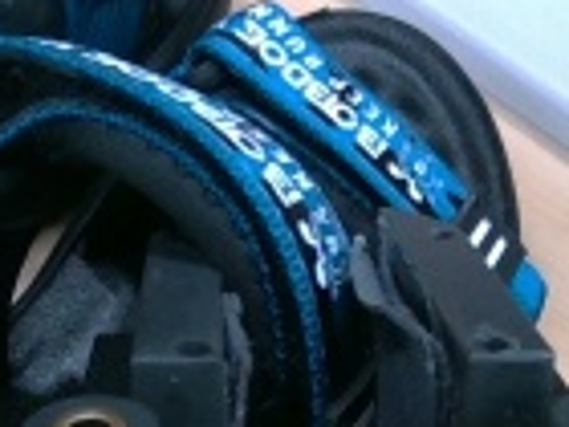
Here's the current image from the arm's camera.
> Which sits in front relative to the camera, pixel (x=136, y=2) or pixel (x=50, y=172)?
Pixel (x=50, y=172), I think.
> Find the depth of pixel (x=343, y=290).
Around 9.5 cm.
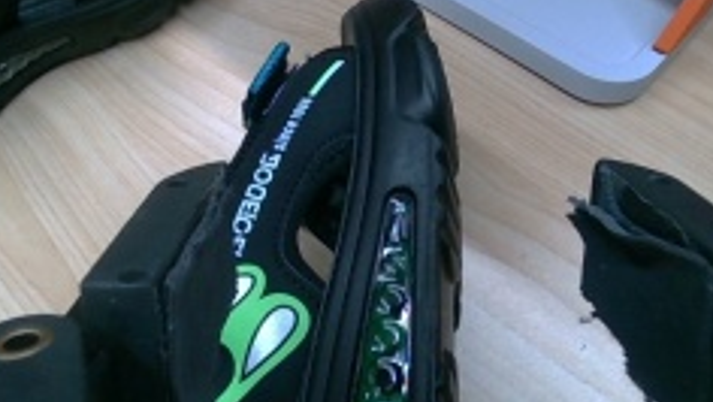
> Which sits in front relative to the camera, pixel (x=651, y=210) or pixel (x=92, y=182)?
Pixel (x=651, y=210), I think.
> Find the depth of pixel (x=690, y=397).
Around 7.8 cm.
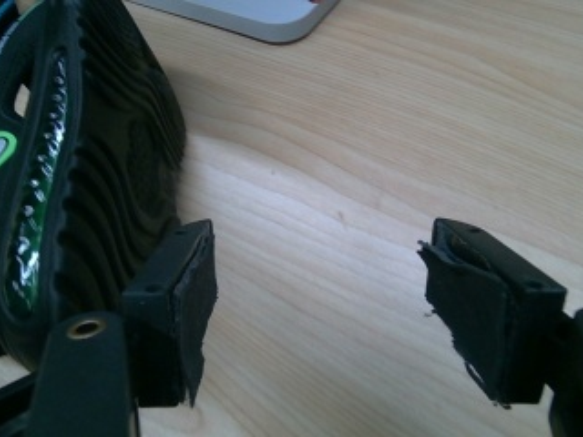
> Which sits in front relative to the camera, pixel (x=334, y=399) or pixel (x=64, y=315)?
Pixel (x=64, y=315), I think.
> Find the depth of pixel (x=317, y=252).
Around 17.4 cm.
